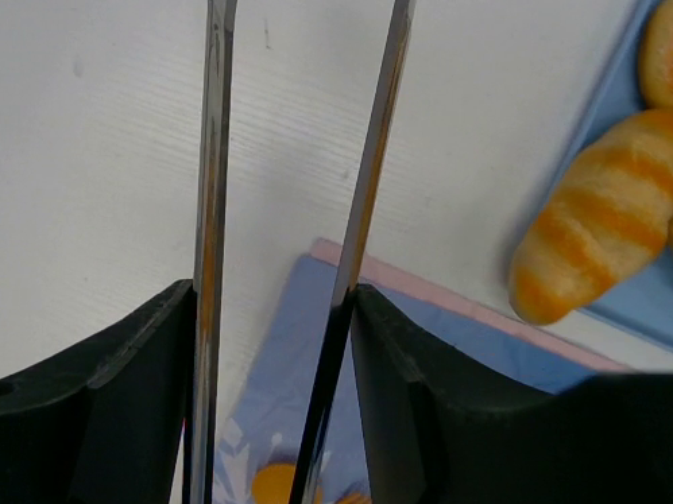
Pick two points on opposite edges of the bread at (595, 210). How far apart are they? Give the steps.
Real span ≈ 6.0 cm
Endpoints: (557, 185), (660, 252)
Apparent span = √((660 - 557)² + (252 - 185)²) = 123 px
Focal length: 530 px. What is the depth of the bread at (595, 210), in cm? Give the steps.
Distance from the camera = focal length × real span / apparent span = 530 × 6.0 / 123 = 25.9 cm
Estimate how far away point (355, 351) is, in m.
0.141
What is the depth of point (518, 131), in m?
0.302
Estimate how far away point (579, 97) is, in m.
0.300
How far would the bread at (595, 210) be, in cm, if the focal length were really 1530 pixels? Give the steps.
Distance from the camera = focal length × real span / apparent span = 1530 × 6.0 / 123 = 74.6 cm
